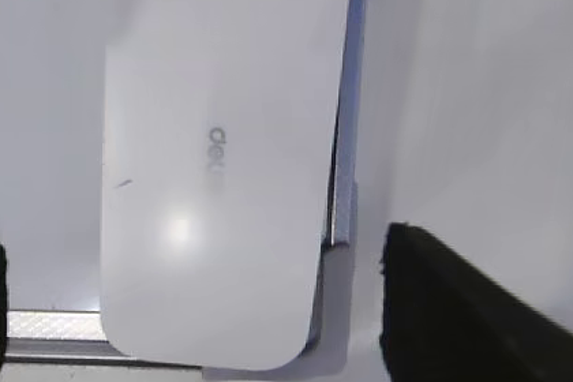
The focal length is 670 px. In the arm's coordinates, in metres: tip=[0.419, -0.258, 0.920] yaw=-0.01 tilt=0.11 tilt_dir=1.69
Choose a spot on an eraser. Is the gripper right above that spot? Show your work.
Eraser: pixel (216, 120)
Going straight down, the gripper lands at: (190, 155)
Error right in the image ~ 0.007 m
Error up in the image ~ 0.009 m
Image right, in the arm's axes = (cos(yaw), sin(yaw)) = (cos(-0.01), sin(-0.01)) = (1.000, -0.010)
Image up, in the arm's axes = (-sin(yaw), cos(yaw)) = (0.010, 1.000)
Move = error right * image right + error up * image up = 0.007 * (1.000, -0.010) + 0.009 * (0.010, 1.000) = (0.007, 0.009) m
Target = tip + move = (0.419, -0.258) + (0.007, 0.009) = (0.426, -0.249) m
Length of the move = sqrt(0.007**2 + 0.009**2) = 0.011 m
Lined up (within 0.02 m)? 0.011 < 0.02, so yes
